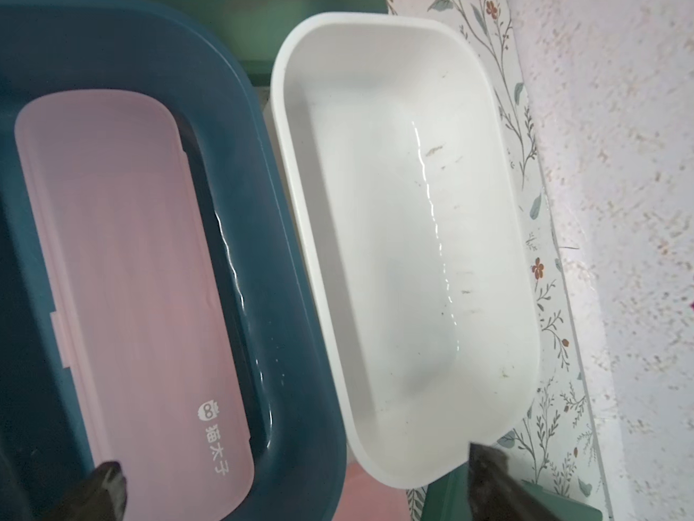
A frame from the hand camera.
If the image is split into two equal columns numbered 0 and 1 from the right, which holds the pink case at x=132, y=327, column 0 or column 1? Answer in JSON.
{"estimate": "column 1"}
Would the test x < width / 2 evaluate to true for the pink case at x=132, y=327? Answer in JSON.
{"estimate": "yes"}
